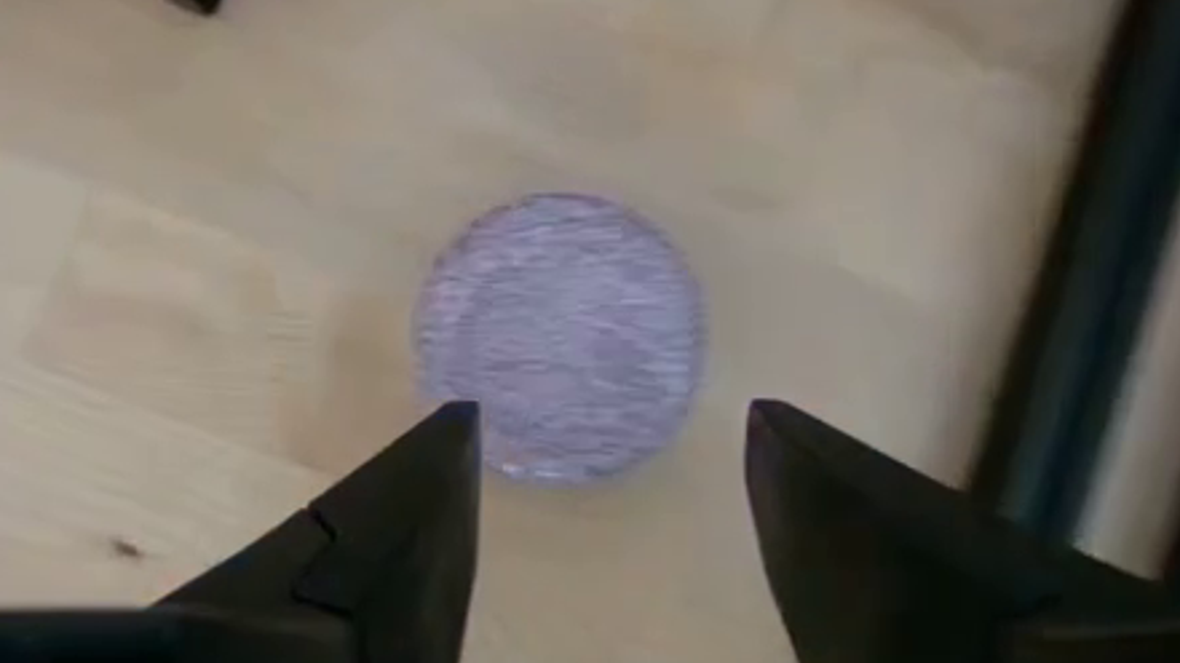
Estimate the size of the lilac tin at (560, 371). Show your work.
True size ≈ 6.2 cm
Edge pixels: (560, 193), (560, 485)
Apparent size = 485 - 193 = 292 px
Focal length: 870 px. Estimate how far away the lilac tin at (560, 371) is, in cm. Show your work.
Depth = focal length × true size / apparent size = 870 × 6.2 / 292 = 18.5 cm
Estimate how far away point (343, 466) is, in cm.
22.3
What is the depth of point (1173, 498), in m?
0.221
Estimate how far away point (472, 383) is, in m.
0.183
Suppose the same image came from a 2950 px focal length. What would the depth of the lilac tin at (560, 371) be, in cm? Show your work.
Depth = focal length × true size / apparent size = 2950 × 6.2 / 292 = 62.6 cm
